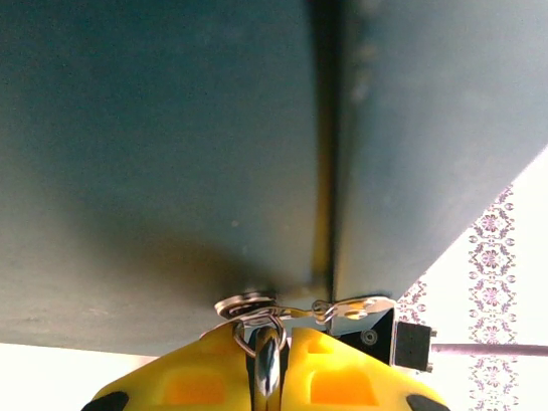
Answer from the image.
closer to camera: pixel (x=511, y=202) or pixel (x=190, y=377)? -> pixel (x=190, y=377)
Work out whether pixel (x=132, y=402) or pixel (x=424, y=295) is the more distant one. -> pixel (x=424, y=295)
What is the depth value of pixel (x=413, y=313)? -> about 64.5cm
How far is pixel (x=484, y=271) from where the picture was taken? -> about 64.4cm
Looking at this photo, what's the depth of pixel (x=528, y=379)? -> about 59.7cm
